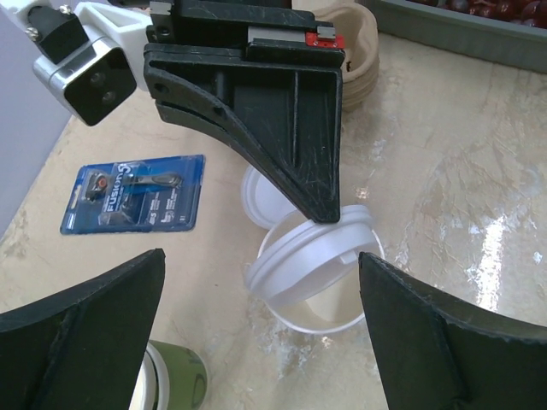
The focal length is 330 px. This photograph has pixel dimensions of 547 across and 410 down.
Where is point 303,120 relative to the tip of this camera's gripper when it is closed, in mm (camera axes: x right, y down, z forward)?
(21, -71, 29)

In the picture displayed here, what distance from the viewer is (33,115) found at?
0.477m

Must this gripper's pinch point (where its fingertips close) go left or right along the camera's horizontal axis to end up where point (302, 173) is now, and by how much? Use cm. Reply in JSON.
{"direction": "right", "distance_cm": 2.0}

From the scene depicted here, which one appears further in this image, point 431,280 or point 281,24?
point 431,280

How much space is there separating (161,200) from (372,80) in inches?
11.03

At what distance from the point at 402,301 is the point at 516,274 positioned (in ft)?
0.848

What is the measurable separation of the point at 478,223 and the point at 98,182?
17.51 inches

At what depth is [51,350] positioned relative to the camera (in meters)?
0.074

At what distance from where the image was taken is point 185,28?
161mm

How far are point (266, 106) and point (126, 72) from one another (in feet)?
0.283

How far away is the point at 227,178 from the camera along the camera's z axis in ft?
1.330

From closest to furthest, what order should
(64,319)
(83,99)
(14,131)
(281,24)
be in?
(64,319) → (281,24) → (83,99) → (14,131)

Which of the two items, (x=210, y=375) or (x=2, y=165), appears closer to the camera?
(x=210, y=375)

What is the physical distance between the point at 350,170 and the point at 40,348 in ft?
1.093

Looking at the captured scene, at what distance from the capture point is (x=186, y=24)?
0.522 feet

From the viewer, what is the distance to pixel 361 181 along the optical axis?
1.183 feet

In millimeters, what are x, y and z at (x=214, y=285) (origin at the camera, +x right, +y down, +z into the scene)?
(-69, 83, 356)

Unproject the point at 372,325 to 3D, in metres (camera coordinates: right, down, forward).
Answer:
(0.037, 0.046, 0.130)

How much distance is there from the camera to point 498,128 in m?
0.345

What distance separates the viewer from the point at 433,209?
33.0 cm

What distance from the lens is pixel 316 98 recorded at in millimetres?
180

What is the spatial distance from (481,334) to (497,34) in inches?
15.01

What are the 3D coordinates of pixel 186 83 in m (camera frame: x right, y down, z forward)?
(-0.045, -0.060, 0.161)

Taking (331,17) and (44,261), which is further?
(44,261)

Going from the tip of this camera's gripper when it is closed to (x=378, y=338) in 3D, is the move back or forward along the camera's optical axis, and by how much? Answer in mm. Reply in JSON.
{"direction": "back", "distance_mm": 27}

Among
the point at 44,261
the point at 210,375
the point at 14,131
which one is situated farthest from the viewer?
the point at 14,131

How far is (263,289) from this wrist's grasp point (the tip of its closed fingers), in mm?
50
